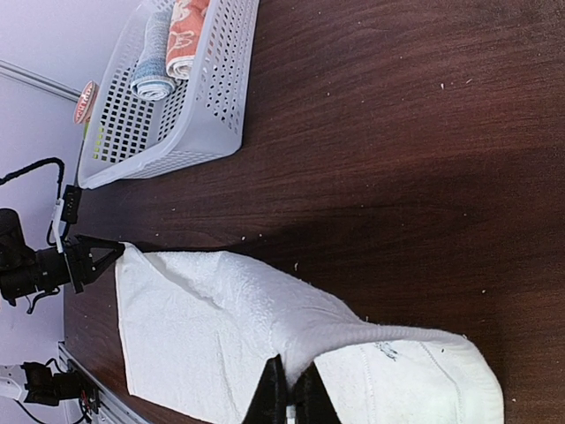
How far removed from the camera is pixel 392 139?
0.741 ft

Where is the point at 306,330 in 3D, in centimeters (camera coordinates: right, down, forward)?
(0.7, 4.1, 9.6)

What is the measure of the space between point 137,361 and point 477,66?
0.539 meters

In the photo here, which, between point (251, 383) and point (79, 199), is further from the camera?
point (79, 199)

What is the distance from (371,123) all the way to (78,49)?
0.749 metres

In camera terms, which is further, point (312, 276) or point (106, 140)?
point (106, 140)

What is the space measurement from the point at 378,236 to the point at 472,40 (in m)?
0.191

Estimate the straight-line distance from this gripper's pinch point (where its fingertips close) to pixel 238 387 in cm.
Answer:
21.3

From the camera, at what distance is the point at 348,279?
8.89 inches

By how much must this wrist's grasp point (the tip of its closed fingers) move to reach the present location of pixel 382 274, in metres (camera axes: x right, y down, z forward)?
(0.069, -0.007, 0.119)

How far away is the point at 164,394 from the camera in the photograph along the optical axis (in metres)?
0.324

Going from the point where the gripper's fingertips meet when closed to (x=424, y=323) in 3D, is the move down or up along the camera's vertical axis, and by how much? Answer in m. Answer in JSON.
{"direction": "down", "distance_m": 0.026}

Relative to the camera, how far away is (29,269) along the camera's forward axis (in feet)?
0.960

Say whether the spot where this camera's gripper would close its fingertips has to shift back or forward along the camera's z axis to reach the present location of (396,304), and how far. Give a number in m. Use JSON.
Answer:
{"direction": "forward", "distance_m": 0.109}

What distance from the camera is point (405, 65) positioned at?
8.98 inches

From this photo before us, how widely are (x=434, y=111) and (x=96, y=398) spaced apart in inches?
28.03

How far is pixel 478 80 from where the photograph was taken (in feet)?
0.624

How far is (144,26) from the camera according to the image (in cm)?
40.8

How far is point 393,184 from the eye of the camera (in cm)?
21.9

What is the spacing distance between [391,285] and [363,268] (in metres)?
0.026

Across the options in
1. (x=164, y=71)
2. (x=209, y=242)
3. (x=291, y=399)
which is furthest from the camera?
(x=164, y=71)

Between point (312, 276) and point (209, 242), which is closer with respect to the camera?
point (312, 276)

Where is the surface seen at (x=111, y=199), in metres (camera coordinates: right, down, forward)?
(-0.326, -0.021, 0.492)

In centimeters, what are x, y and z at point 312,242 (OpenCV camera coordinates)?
(2.1, 2.7, 25.0)

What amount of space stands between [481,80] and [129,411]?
63.0 cm

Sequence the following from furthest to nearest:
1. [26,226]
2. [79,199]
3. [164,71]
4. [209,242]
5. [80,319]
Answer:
[26,226] > [80,319] > [164,71] > [79,199] > [209,242]

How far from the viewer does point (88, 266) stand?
0.358 m
